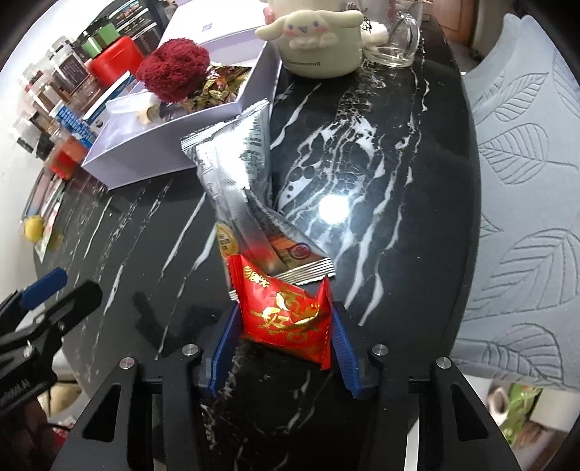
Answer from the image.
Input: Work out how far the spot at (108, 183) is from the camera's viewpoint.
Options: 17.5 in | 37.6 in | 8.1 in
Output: 8.1 in
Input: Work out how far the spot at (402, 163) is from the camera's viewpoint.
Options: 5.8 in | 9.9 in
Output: 5.8 in
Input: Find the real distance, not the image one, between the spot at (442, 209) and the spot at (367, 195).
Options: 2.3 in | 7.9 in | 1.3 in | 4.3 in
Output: 2.3 in
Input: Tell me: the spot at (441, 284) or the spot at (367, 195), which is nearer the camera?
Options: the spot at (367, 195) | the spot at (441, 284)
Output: the spot at (441, 284)
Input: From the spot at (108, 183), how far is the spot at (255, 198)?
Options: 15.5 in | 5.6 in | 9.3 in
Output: 9.3 in
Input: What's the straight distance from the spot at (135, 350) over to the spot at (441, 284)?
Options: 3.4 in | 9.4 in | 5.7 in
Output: 9.4 in
